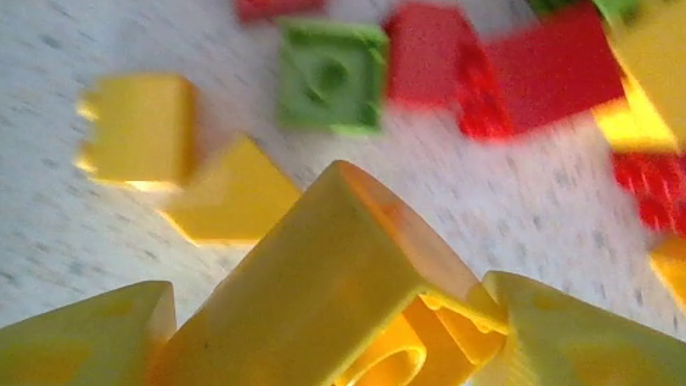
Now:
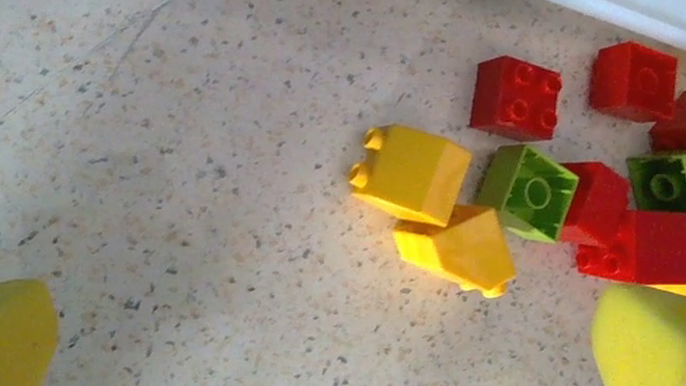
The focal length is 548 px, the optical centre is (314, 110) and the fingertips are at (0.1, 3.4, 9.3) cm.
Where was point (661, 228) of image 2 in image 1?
[539, 48]
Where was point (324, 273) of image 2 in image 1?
[108, 280]
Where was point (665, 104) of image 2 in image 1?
out of view
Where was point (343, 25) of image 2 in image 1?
out of view
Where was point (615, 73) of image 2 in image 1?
out of view
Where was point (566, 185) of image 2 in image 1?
[372, 49]
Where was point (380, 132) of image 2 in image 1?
[88, 97]
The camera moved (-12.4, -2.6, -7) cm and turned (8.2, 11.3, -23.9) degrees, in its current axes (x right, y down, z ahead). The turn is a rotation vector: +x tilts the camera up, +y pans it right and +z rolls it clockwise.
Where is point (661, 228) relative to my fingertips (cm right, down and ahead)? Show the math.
Same point in image 1: (539, 48)
Lens distortion: small
With the camera's turn undone = (539, 48) rotated by (-8.2, -11.3, 23.9) degrees = (414, 196)
Shift in x = 414 - 661 = -247 px
Pixels from centre = 414 - 314 = 100 px
Depth = (focal length · move right - pixels from centre · move ahead) / shift = (548 · (-12.4) - 100 · (-7)) / (-247) = (-6795.2 - (-700)) / (-247) = -6095.2 / (-247) = 24.7 cm
Right of the camera ≈ 15.9 cm
Down from the camera ≈ 5.4 cm
Offset = (right, down, depth) - fingertips = (15.9, 5.4, 24.7) - (0.1, 3.4, 9.3) = (15.8, 2.0, 15.4) cm
Between the fingers? no
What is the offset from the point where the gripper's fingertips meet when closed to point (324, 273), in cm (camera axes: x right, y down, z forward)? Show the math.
Same point in image 1: (108, 280)
Lens distortion: small
With the camera's turn undone = (108, 280) rotated by (-8.2, -11.3, 23.9) degrees = (-119, 252)
Shift in x = -119 - 324 = -443 px
Pixels from centre = -119 - 314 = -433 px
Depth = (focal length · move right - pixels from centre · move ahead) / shift = (548 · (-12.4) - (-433) · (-7)) / (-443) = (-6795.2 - 3031) / (-443) = -9826.2 / (-443) = 22.2 cm
Right of the camera = (x - centre x) · depth / focal length = (324 - 314) · 22.2 / 548 = 0.4 cm
Down from the camera = (y - centre y) · depth / focal length = (273 - 110) · 22.2 / 548 = 6.6 cm
Offset = (right, down, depth) - fingertips = (0.4, 6.6, 22.2) - (0.1, 3.4, 9.3) = (0.3, 3.2, 12.9) cm
Between the fingers? no
